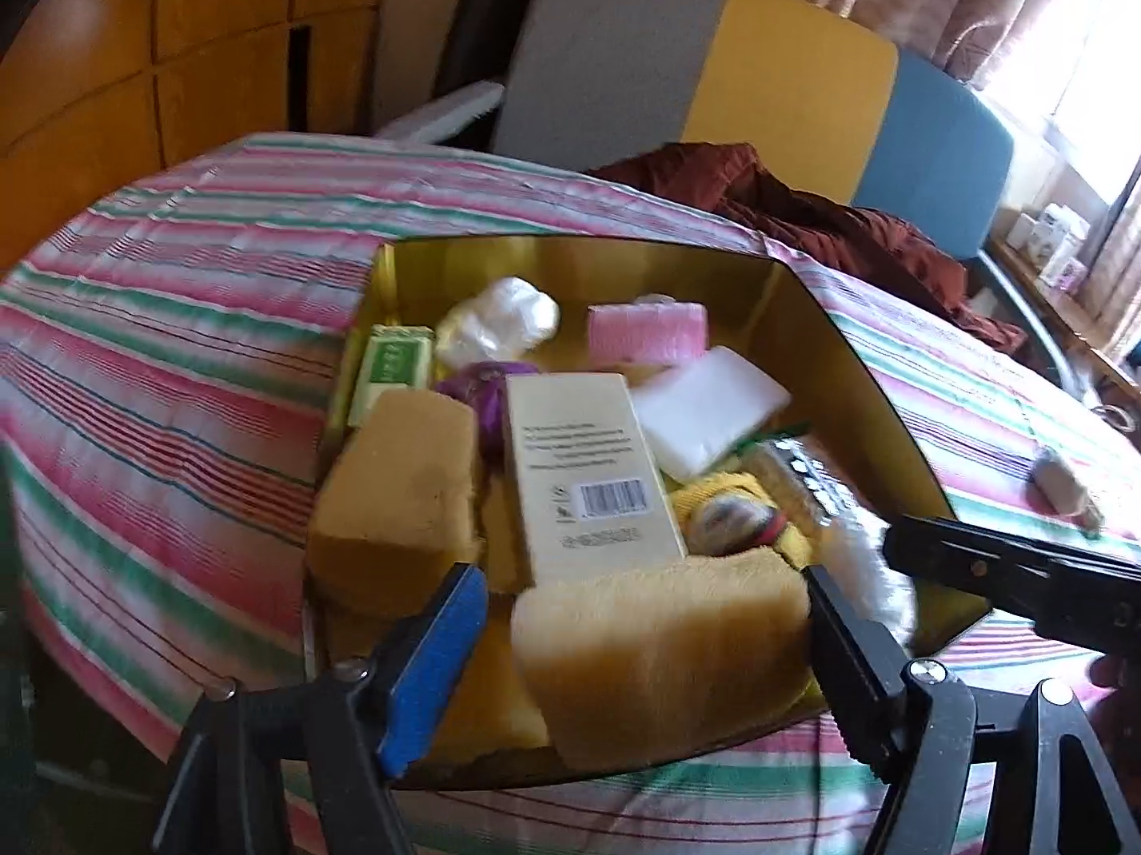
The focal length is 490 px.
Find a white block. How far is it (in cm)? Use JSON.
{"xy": [704, 409], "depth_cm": 26.0}
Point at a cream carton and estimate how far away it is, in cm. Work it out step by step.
Pixel: (588, 477)
Edges: (515, 485), (653, 457)
Apparent size = sqrt((653 - 515)^2 + (485 - 457)^2) = 141 px
Actual size: about 5.2 cm
Distance = focal length * actual size / apparent size = 490 * 5.2 / 141 = 18.1 cm
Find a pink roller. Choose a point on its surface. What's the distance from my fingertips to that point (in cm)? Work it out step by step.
Where the fingertips would meet: at (635, 564), depth: about 13.1 cm
Pink roller: at (648, 333), depth: about 26.7 cm
Forward = object depth - fingertip depth = 26.7 - 13.1 = 13.6 cm
Right of the fingertips: about 0.7 cm
Down from the fingertips: about -9.1 cm
Distance = sqrt(forward^2 + right^2 + down^2) = sqrt(13.6^2 + 0.7^2 + (-9.1)^2) = 16.4 cm
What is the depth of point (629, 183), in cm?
55.6
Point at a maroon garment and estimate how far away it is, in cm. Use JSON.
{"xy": [800, 205], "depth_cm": 59.1}
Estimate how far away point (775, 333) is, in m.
0.345
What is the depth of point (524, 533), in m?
0.152
